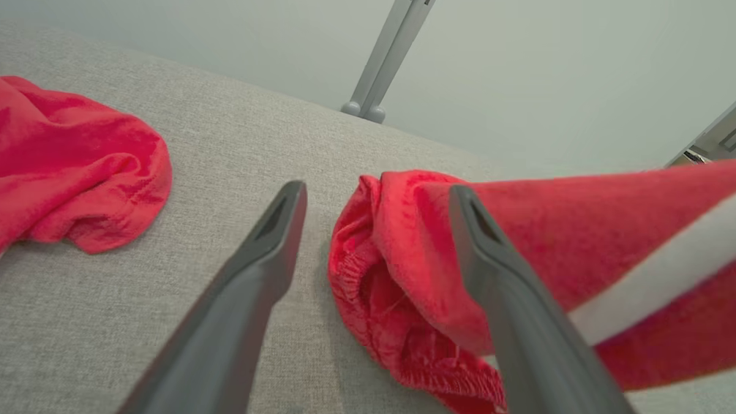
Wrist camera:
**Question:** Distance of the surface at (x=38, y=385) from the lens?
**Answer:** Approximately 13.2 cm.

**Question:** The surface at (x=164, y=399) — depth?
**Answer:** Around 5.7 cm.

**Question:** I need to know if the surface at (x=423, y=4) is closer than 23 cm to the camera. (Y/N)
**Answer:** N.

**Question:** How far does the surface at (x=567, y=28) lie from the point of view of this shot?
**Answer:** Depth: 64.6 cm.

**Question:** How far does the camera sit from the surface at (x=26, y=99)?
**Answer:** Roughly 17.3 cm.

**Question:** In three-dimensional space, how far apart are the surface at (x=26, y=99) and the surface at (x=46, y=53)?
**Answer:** Around 11.6 cm, point to point.

